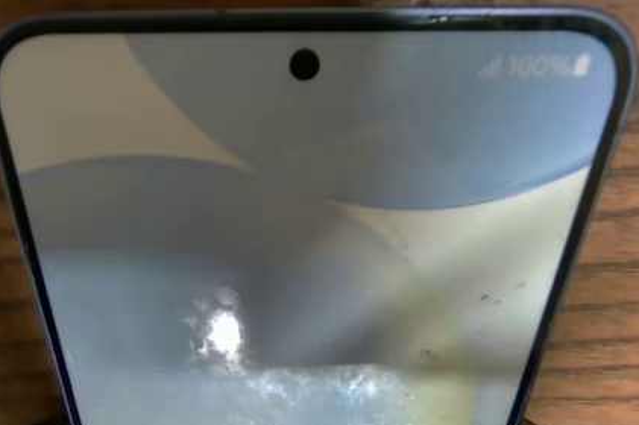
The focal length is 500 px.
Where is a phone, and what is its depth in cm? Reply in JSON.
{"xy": [304, 178], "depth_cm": 6.0}
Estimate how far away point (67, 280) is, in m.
0.069
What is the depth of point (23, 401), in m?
0.089
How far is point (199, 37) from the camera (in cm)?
5.3
